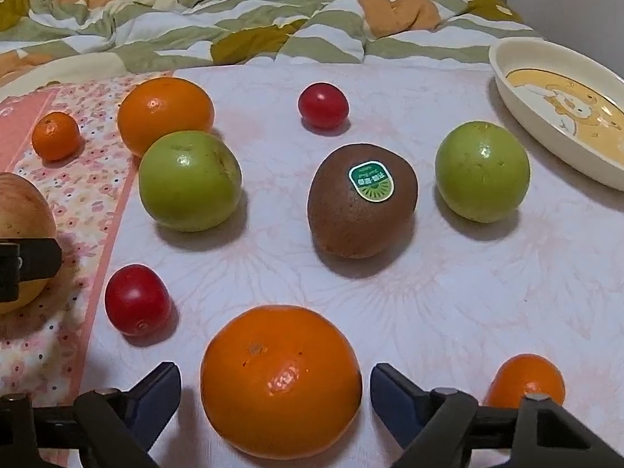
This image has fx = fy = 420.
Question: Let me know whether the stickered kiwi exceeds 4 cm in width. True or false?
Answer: true

